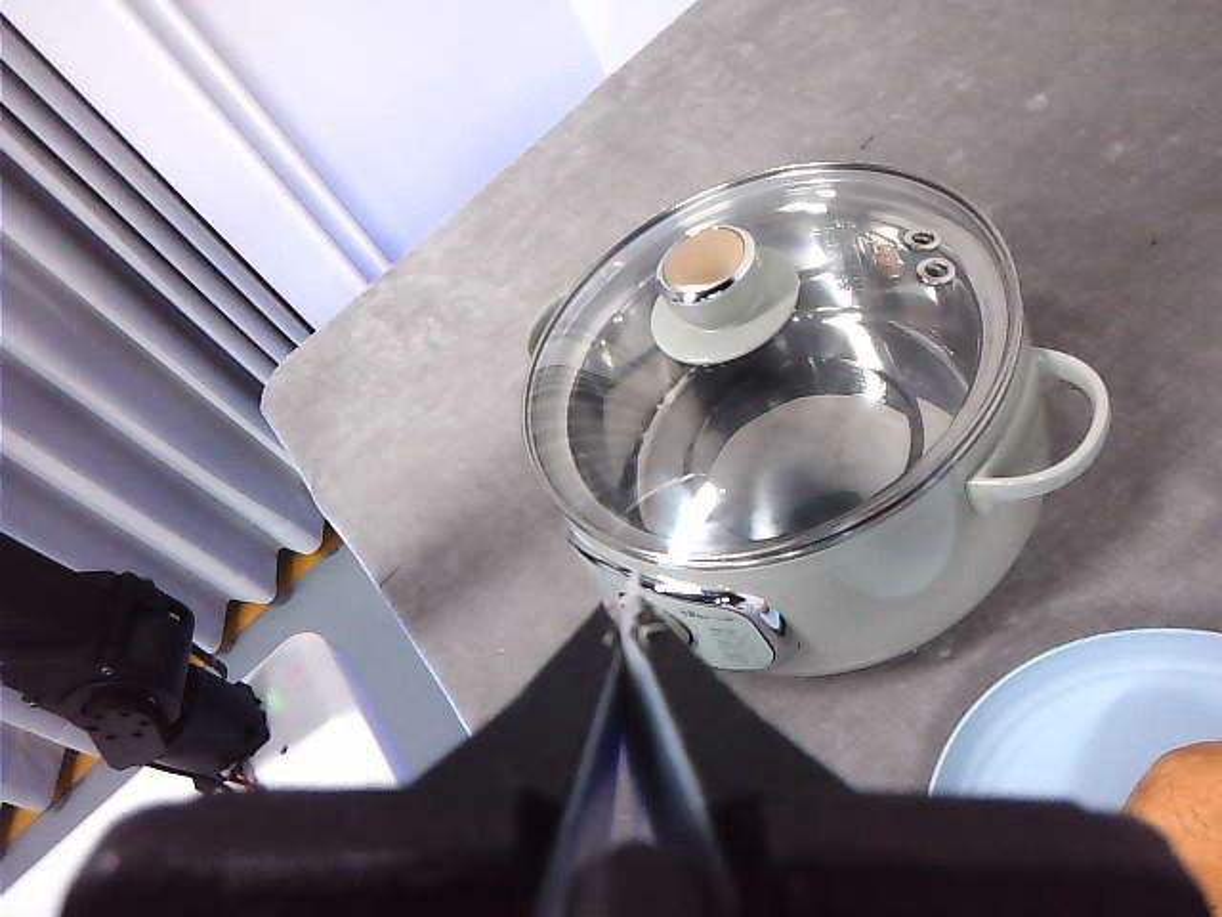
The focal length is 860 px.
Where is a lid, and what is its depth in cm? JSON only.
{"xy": [816, 409], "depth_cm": 51.1}
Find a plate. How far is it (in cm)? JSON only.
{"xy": [1075, 725], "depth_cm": 38.1}
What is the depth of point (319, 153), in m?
1.57
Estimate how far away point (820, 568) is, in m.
0.35
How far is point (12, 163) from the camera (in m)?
1.34
